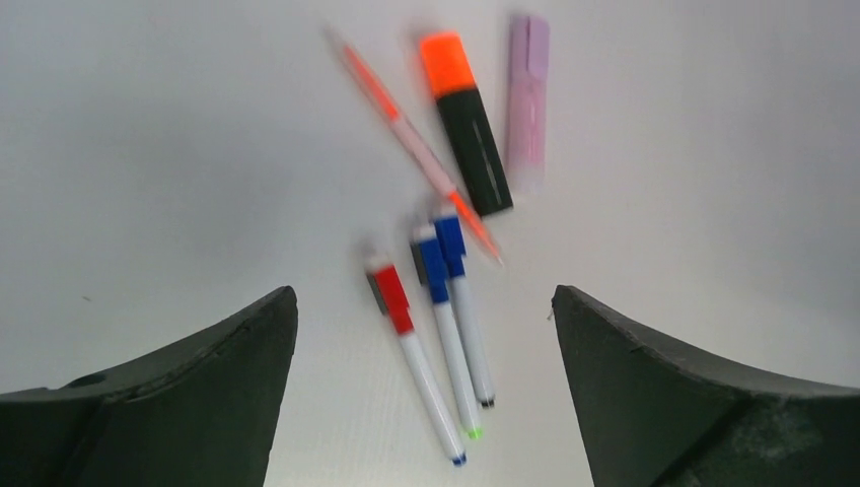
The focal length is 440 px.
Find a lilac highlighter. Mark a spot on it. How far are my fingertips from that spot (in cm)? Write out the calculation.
Where the fingertips would meet: at (427, 298), depth ≈ 14.9 cm
Lilac highlighter: at (529, 27), depth ≈ 27.8 cm
Ahead = object depth - fingertip depth = 27.8 - 14.9 = 12.9 cm
Right of the fingertips ≈ 6.4 cm
Down from the fingertips ≈ -15.8 cm
Total distance = √(ahead² + right² + down²) = √(12.9² + 6.4² + (-15.8)²) = 21.4 cm
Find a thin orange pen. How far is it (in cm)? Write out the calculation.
Position in the image: (374, 90)
Edges: (331, 31), (500, 262)
Apparent size = √((500 - 331)² + (262 - 31)²) = 286 px
Actual size ≈ 15.7 cm
Distance from the camera = focal length × actual size / apparent size = 440 × 15.7 / 286 = 24.2 cm
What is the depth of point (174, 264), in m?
0.183
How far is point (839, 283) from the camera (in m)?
0.429
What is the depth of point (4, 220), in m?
0.161
